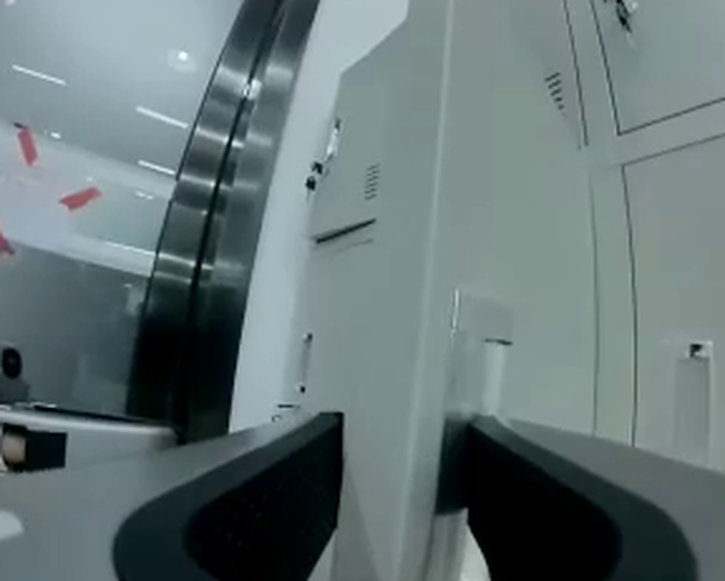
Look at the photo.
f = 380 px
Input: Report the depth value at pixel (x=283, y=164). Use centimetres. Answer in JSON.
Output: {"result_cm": 78.3}
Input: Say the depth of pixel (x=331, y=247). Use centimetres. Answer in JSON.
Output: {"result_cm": 70.7}
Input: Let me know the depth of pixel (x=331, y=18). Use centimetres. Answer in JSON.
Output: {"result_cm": 87.6}
